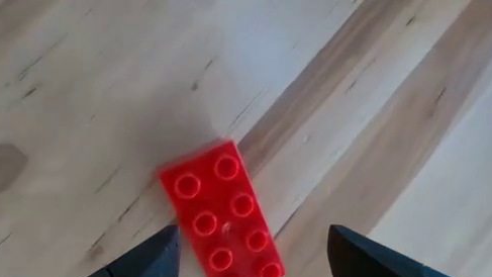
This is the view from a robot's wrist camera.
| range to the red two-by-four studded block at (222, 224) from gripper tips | 2.3 cm |
